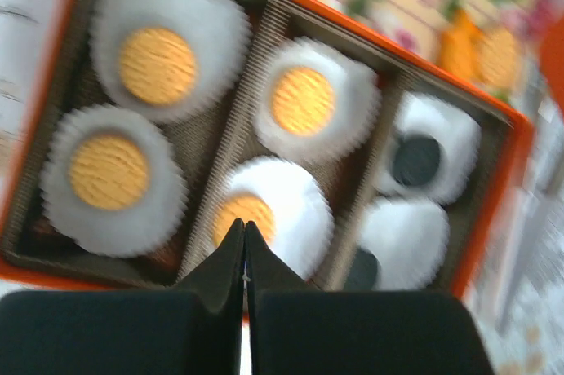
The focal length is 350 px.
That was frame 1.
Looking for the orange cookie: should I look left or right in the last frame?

Left

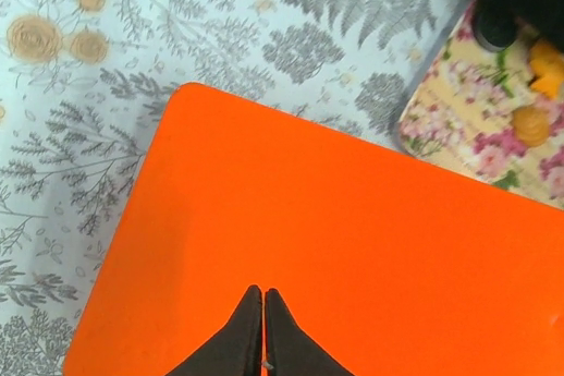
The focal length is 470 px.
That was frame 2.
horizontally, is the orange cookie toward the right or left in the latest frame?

Right

